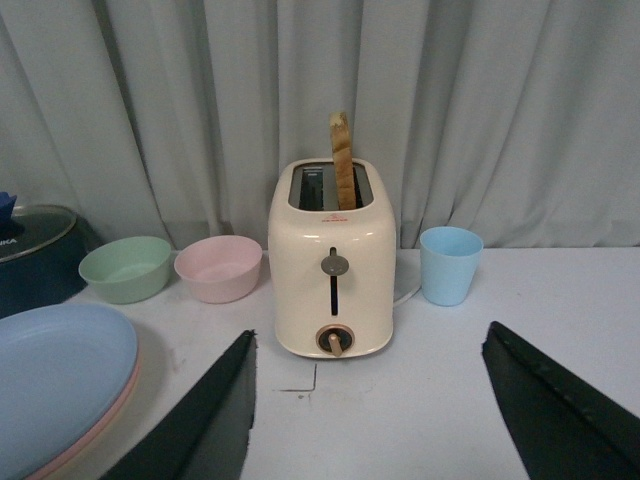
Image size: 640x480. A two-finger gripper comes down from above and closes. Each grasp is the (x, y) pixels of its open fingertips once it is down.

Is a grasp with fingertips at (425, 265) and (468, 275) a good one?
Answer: No

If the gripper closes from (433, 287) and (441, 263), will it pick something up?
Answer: Yes

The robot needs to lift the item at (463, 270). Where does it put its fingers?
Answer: [[410, 263], [480, 280]]

